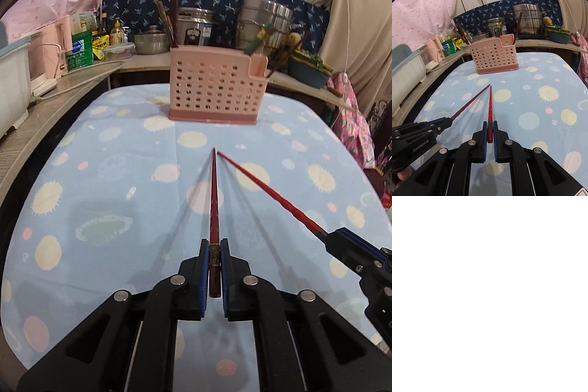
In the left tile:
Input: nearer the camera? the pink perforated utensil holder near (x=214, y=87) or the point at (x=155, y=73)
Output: The pink perforated utensil holder near (x=214, y=87)
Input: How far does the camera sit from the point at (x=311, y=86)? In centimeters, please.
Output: 64.1 cm
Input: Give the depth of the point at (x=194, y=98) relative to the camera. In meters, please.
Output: 0.309 m
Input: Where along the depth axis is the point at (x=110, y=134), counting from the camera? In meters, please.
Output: 0.307 m
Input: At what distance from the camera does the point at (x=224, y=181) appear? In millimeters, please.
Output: 251 mm
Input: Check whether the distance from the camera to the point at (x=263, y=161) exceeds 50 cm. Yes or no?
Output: No
